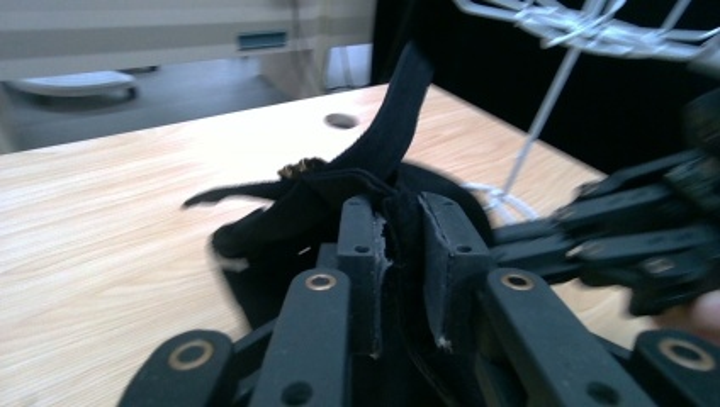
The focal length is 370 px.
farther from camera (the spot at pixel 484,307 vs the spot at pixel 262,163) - the spot at pixel 262,163
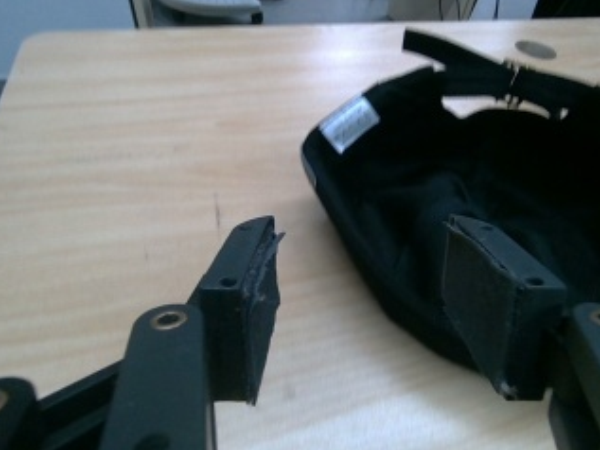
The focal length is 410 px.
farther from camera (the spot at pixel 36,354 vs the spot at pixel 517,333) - the spot at pixel 36,354
